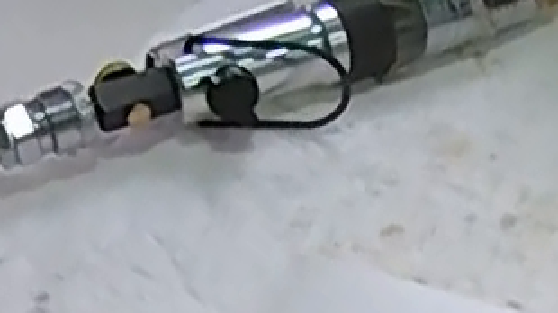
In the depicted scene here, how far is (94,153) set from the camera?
0.40m

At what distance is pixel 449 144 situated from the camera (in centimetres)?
40.2

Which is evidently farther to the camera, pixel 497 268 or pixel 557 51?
pixel 557 51

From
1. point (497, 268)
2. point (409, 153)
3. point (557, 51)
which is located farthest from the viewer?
point (557, 51)

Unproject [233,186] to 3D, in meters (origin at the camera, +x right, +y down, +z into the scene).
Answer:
(-0.016, 0.011, 0.390)

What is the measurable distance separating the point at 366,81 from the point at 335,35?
0.03 meters

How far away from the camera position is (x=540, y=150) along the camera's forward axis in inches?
15.74

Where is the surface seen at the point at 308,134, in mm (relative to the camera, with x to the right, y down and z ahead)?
(11, -8, 406)

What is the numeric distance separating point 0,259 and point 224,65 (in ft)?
0.34

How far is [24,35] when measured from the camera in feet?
2.10

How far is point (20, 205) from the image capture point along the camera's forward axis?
38.5 centimetres

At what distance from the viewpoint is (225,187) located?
389 millimetres

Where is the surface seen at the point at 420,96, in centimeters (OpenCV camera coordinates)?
(5.5, -2.3, 42.3)

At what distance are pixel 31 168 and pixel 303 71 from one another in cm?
10.5

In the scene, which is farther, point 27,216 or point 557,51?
point 557,51

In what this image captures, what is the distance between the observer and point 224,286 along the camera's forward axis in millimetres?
353

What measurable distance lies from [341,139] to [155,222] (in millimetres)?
77

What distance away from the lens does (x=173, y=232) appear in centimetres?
37.1

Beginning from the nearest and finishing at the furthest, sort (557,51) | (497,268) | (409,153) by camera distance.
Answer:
(497,268) < (409,153) < (557,51)

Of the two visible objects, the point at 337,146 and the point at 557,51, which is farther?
the point at 557,51

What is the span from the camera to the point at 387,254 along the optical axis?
1.186 ft

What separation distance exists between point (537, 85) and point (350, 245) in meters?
0.12

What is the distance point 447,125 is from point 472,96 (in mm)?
23
